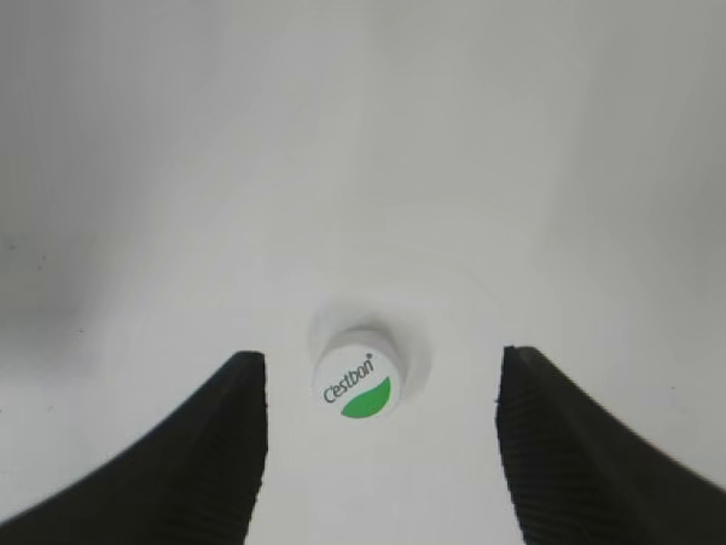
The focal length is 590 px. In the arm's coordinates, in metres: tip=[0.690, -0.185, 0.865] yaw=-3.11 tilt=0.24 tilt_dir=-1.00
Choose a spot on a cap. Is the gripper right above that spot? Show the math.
Cap: pixel (381, 400)
Going straight down, the gripper lands at: (409, 292)
Error right in the image ≈ -0.008 m
Error up in the image ≈ -0.035 m
Image right, in the arm's axes = (cos(yaw), sin(yaw)) = (cos(-3.11), sin(-3.11)) = (-1.000, -0.032)
Image up, in the arm's axes = (-sin(yaw), cos(yaw)) = (0.032, -1.000)
Move = error right × image right + error up × image up = -0.008 × (-1.000, -0.032) + (-0.035) × (0.032, -1.000) = (0.007, 0.035) m
Target = tip + move = (0.690, -0.185) + (0.007, 0.035) = (0.697, -0.150) m
Length of the move = √(0.007² + 0.035²) = 0.036 m
Lined up (within 0.02 m)? 0.036 ≥ 0.02, so no
